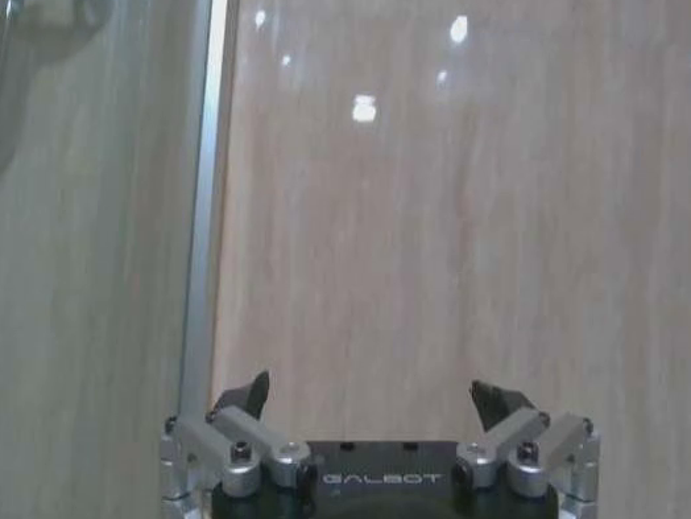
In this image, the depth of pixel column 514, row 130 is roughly 48.9 cm.
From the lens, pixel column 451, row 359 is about 45.0 cm away.
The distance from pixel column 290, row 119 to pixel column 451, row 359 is 26.6 cm.
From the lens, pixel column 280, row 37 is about 48.2 cm away.
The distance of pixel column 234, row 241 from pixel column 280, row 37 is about 18.2 cm.
